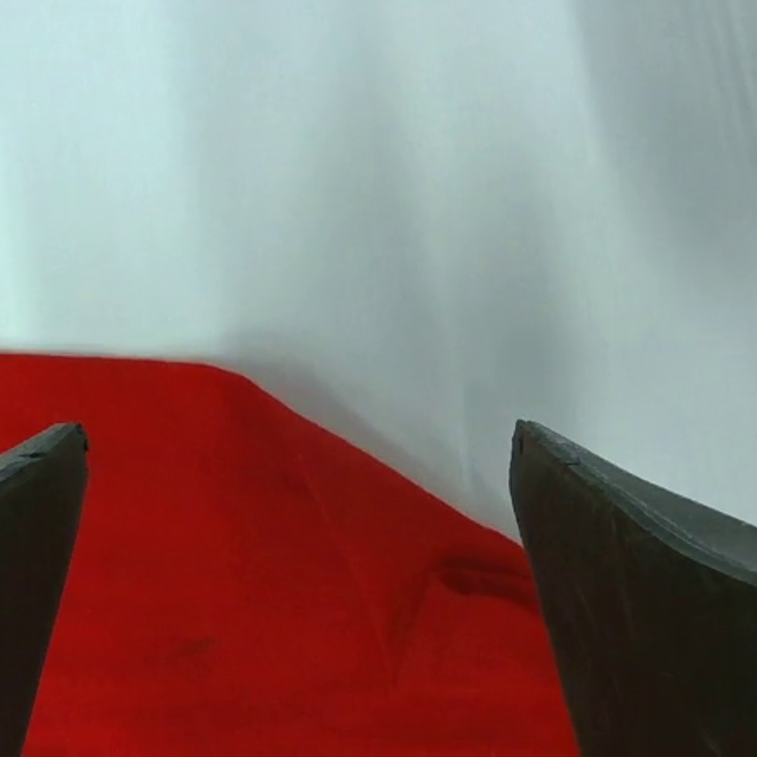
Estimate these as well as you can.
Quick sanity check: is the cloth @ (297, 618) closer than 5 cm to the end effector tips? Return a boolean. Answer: false
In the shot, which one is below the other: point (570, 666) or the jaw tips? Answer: point (570, 666)
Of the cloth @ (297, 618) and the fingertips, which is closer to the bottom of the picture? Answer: the cloth @ (297, 618)
